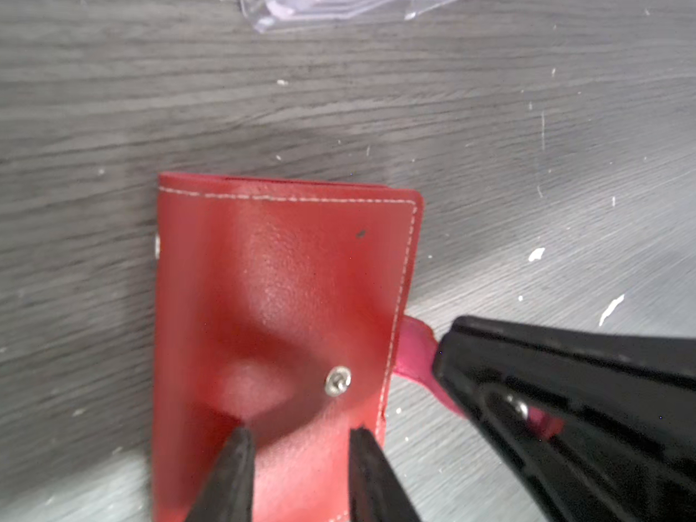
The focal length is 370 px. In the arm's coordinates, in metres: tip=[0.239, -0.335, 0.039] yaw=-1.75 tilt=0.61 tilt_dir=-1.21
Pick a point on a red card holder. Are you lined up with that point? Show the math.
Red card holder: at (282, 286)
Where the gripper would land, going straight down: (275, 439)
Gap right in the image ≈ 0.001 m
Gap up in the image ≈ 0.041 m
Image right, in the arm's axes = (cos(yaw), sin(yaw)) = (cos(-1.75), sin(-1.75)) = (-0.178, -0.984)
Image up, in the arm's axes = (-sin(yaw), cos(yaw)) = (0.984, -0.178)
Move = gap right · image right + gap up · image up = 0.001 · (-0.178, -0.984) + 0.041 · (0.984, -0.178) = (0.040, -0.008) m
Goal = tip + move = (0.239, -0.335) + (0.040, -0.008) = (0.279, -0.343) m
Distance to move = √(0.040² + (-0.008)²) = 0.041 m
Lined up (within 0.02 m)? 0.041 ≥ 0.02, so no
